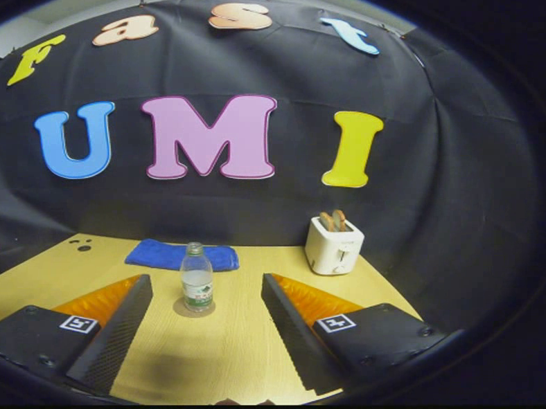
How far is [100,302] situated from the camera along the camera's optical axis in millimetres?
67

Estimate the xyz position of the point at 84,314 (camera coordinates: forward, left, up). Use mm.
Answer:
(51, 78, -59)

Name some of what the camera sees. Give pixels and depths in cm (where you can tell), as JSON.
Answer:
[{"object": "folded blue cloth", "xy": [161, 254]}, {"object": "white toaster", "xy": [333, 245]}, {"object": "thin round coaster", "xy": [181, 307]}, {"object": "bottle", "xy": [197, 282], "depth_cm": 29.7}]

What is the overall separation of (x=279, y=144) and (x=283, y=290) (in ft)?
1.573

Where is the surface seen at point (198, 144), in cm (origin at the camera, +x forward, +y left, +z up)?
(48.7, 17.9, 17.3)

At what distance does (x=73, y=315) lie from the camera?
4.2 cm

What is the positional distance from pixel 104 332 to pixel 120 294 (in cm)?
4.3

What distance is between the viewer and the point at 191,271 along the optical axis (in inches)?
11.53

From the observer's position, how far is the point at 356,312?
8.1cm

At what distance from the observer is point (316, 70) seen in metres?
0.443

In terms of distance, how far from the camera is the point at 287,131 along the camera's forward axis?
0.525 meters

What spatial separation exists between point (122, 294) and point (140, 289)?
0.48 inches

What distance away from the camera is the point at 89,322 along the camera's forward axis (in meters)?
0.045

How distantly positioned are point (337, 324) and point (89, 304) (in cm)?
12.0

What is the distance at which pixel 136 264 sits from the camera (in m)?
0.454
